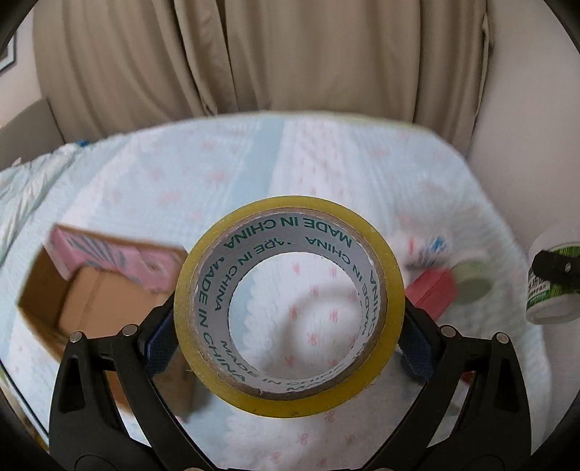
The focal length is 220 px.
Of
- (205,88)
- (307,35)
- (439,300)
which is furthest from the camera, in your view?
(205,88)

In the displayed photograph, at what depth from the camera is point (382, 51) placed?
0.49m

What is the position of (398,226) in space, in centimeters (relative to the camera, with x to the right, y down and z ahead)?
(17.2, 0.5, 32.2)

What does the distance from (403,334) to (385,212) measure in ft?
0.96

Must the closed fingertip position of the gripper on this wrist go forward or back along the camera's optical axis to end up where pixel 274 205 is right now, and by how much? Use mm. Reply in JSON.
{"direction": "back", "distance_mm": 31}

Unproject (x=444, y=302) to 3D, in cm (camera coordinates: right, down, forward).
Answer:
(17.7, 9.0, 19.6)

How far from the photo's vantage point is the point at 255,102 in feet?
2.40

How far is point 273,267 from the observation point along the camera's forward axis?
0.946ft

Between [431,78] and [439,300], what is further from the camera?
[431,78]

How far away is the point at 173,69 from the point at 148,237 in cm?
66.0

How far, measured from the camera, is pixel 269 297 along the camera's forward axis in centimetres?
25.9

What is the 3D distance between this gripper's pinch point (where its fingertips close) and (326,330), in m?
0.14

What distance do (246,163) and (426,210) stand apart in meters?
0.37

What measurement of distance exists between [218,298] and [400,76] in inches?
30.42

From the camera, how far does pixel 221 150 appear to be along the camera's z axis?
0.50 m

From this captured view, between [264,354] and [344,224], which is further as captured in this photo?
[264,354]

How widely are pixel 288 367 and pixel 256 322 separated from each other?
6.5 centimetres

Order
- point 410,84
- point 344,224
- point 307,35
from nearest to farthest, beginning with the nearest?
point 344,224
point 307,35
point 410,84

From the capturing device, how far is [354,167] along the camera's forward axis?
0.43 meters

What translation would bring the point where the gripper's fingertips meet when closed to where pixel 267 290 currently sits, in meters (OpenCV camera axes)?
(-0.027, 0.049, 0.135)

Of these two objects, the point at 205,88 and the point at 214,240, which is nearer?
the point at 214,240

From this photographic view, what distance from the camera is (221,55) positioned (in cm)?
59.5

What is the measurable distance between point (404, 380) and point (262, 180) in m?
0.39

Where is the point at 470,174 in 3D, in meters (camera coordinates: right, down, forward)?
(0.475, -0.129, 0.430)

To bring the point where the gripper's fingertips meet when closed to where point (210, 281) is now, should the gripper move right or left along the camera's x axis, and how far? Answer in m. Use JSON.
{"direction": "left", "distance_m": 0.036}

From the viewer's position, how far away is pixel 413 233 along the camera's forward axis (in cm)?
25.9

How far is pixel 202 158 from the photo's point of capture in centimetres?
48.2
